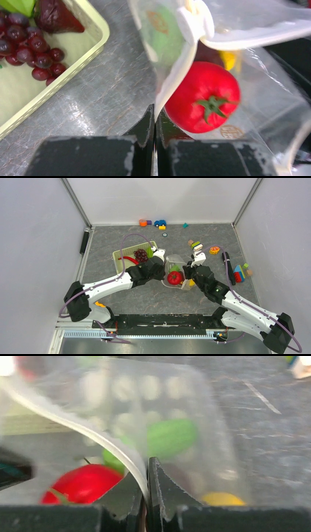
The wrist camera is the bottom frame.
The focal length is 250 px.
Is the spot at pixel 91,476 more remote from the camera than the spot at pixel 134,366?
nope
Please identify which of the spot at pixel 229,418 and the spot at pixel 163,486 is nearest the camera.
Looks like the spot at pixel 163,486.
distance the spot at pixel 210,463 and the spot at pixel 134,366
Straight line: 8 inches.
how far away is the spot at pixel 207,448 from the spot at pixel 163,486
Roughly 10 inches in a straight line.
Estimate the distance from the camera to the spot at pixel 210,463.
About 13 inches.
